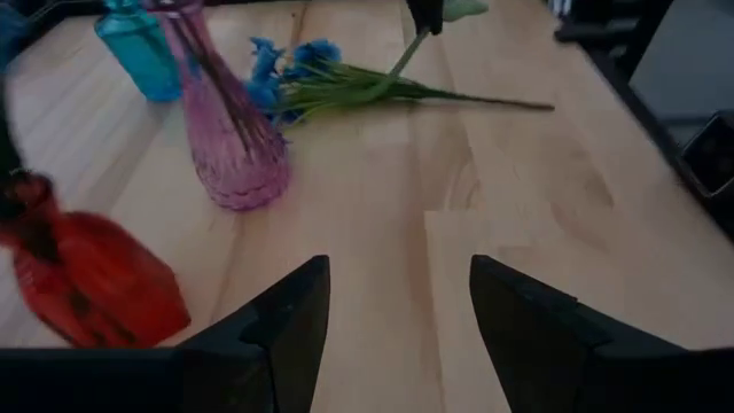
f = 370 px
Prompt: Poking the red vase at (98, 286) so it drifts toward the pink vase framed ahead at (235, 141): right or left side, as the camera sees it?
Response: Left.

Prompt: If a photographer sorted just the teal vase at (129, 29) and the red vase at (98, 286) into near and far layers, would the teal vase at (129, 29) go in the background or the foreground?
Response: The background.

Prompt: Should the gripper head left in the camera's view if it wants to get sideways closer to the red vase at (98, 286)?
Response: Yes.

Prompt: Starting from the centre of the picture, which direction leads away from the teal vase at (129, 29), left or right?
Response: Right.

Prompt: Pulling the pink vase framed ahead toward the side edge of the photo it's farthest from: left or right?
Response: Right.

